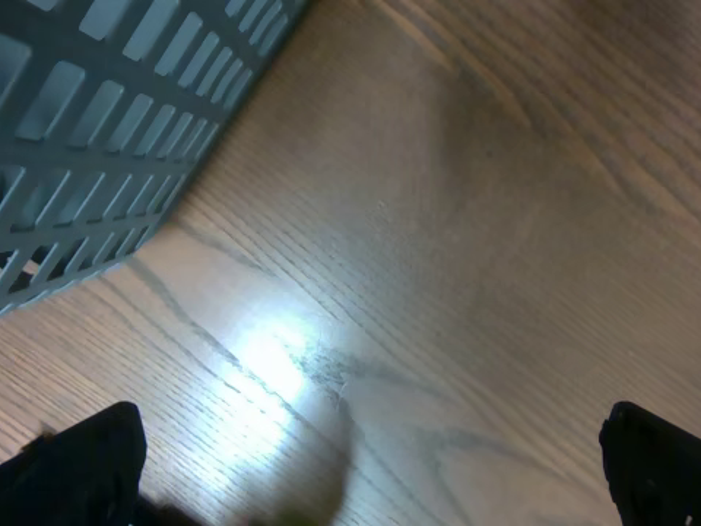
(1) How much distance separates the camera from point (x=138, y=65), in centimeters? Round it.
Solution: 17
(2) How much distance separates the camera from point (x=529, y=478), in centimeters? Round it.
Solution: 33
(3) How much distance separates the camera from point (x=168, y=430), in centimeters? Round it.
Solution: 36
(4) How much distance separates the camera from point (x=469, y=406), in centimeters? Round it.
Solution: 33
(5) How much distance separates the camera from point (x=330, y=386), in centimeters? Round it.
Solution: 34
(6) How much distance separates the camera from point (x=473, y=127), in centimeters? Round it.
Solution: 31
